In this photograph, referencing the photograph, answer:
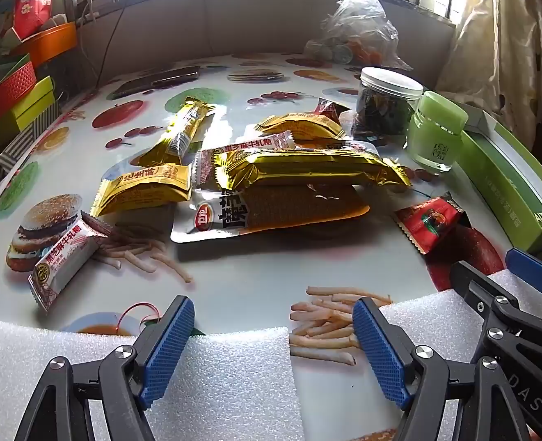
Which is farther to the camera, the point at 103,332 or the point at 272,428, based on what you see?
the point at 103,332

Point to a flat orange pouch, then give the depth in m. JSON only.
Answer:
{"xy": [274, 213], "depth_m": 0.152}

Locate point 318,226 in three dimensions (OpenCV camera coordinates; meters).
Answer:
(0.029, 0.003, 0.155)

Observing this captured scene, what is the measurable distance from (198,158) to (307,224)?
9.8cm

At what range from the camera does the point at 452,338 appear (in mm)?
97

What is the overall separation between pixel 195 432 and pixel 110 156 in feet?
0.814

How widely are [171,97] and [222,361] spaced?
1.129 ft

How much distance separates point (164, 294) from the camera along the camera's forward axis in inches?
4.85

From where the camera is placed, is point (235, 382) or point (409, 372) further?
point (235, 382)

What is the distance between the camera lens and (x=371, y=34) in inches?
15.76

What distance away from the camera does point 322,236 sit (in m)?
0.150

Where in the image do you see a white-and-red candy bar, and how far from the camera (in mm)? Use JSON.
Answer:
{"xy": [63, 259], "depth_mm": 116}

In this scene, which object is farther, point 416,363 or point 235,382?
point 235,382

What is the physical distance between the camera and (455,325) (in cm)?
10.1

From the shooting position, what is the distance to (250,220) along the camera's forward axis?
0.150 m

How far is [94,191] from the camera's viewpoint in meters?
0.179

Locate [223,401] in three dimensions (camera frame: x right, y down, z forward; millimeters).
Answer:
(-20, 75, 84)

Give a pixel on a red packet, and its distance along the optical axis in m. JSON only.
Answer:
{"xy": [428, 220], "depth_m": 0.147}

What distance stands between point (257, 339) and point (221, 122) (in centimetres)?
21.8

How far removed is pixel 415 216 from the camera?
15.4 cm
